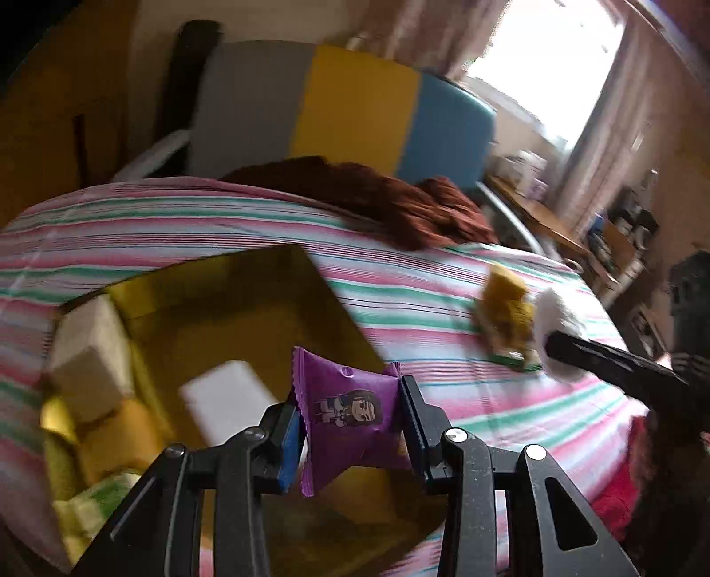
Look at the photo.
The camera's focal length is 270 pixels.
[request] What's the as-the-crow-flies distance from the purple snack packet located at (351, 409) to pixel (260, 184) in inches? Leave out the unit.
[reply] 22.6
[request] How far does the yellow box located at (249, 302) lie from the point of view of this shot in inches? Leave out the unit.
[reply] 10.5
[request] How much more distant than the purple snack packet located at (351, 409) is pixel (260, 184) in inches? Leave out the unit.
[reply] 17.1
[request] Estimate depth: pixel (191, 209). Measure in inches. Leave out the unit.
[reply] 13.6
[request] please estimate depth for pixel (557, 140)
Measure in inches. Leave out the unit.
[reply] 41.3
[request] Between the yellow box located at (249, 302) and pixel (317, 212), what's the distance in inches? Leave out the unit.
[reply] 8.4
